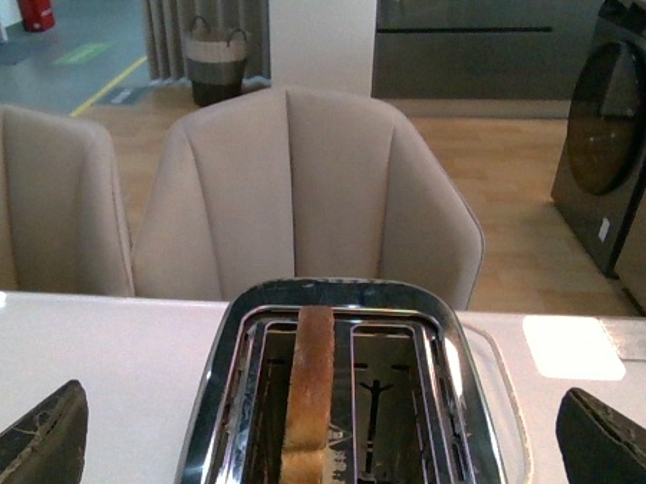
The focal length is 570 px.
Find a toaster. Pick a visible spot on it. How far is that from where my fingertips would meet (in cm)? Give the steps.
Where the fingertips would meet: at (318, 404), depth: about 10.0 cm
Toaster: at (422, 467), depth: about 28.1 cm
Ahead = object depth - fingertip depth = 28.1 - 10.0 = 18.1 cm
Right of the fingertips: about 6.6 cm
Down from the fingertips: about 7.2 cm
Distance = sqrt(ahead^2 + right^2 + down^2) = sqrt(18.1^2 + 6.6^2 + 7.2^2) = 20.6 cm
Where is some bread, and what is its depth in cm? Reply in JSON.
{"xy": [313, 352], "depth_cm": 28.3}
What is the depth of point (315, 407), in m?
0.254
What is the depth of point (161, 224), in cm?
77.2
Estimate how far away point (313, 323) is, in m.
0.301
